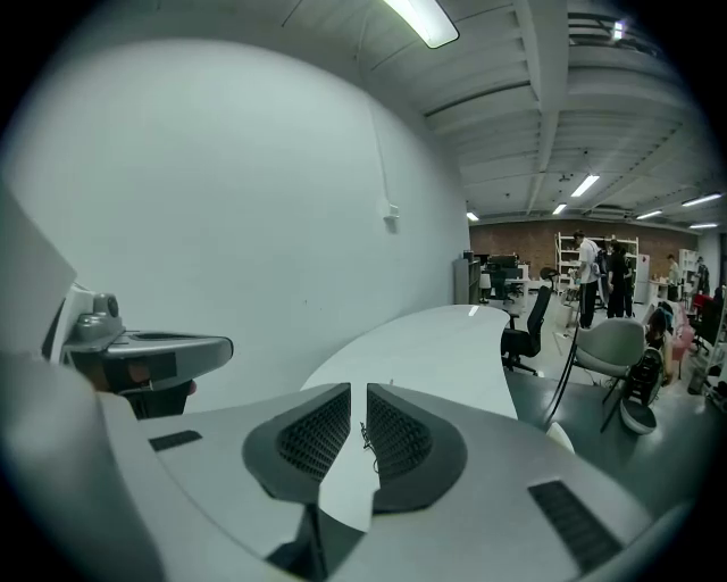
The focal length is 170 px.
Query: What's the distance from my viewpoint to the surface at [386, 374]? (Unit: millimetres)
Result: 488 mm
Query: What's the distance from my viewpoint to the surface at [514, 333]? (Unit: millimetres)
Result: 1343 mm
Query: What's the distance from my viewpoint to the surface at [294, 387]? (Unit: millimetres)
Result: 562 mm
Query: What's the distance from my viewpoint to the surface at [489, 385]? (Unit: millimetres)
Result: 360 mm
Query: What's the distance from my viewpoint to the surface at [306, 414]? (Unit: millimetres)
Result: 70 mm
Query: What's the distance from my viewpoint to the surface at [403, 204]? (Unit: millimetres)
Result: 942 mm
